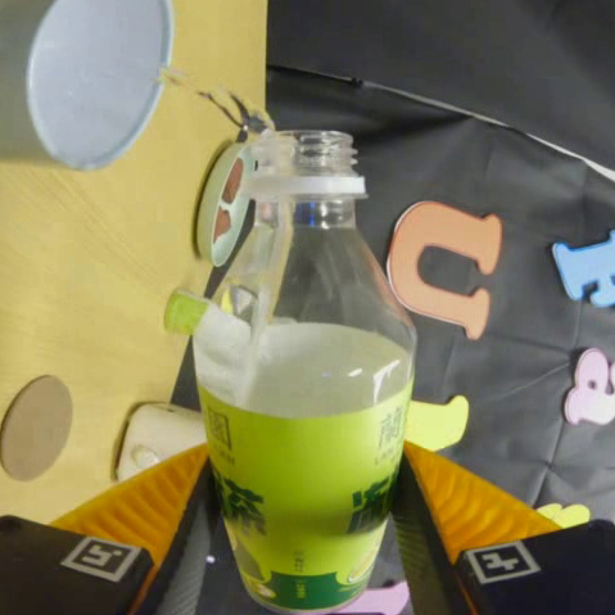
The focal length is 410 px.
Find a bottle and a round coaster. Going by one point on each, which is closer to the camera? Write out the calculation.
Bottle: pixel (303, 348), depth ≈ 9.1 cm
Round coaster: pixel (35, 432), depth ≈ 26.6 cm
Comparison: 9.1 < 26.6
Closer: bottle
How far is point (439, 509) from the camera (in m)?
0.088
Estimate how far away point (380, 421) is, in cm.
9.3
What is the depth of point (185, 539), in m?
0.076
